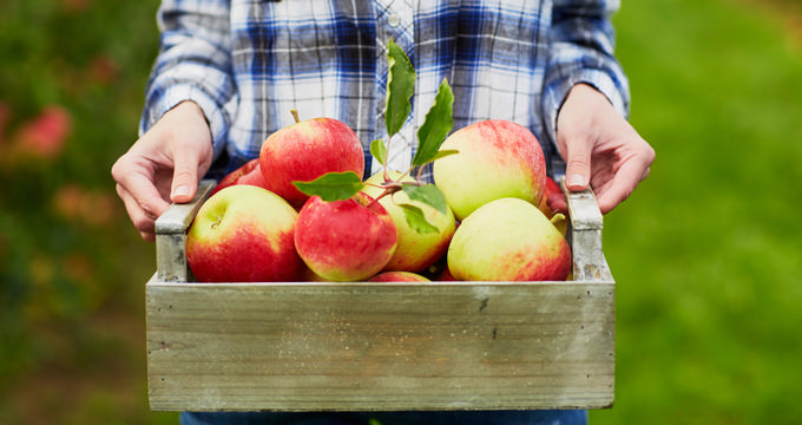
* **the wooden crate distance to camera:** 852 millimeters
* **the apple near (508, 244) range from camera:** 886 millimeters
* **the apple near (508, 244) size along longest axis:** 90 millimeters
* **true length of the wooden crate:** 334 millimeters
